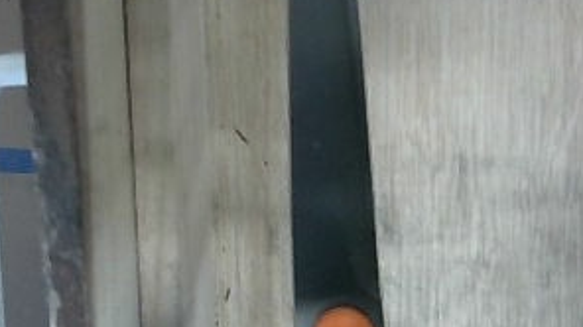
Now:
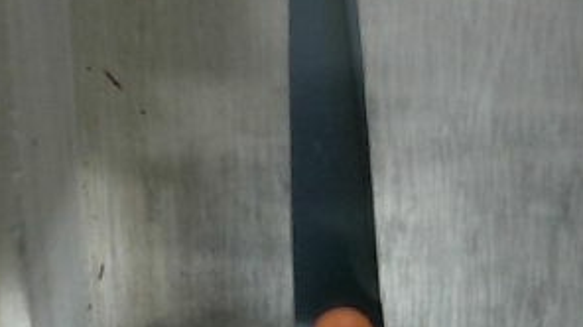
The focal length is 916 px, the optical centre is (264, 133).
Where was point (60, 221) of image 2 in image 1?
[200, 256]
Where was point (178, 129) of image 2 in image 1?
hidden
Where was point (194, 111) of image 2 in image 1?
hidden
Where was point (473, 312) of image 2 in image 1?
out of view
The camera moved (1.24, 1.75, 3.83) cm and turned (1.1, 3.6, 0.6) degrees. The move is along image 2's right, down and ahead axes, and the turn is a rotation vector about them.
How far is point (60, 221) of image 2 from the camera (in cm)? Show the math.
Same point in image 1: (200, 256)
Lens distortion: small
With the camera's turn undone = (200, 256) rotated by (-1.1, -3.6, -0.6) degrees = (143, 276)
Disparity in x = 143 - 60 = 83 px
Pixels from centre = 143 - 264 = -121 px
Depth = (focal length * move right - pixels from centre * move ahead) / disparity = (916 * 1.24 - (-121) * 3.83) / 83 = (1135.84 - (-463.43)) / 83 = 1599.27 / 83 = 19.3 cm
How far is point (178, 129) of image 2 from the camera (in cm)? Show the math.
Same point in image 1: hidden, so can't triangulate
Depth by eye ~ 20.1 cm
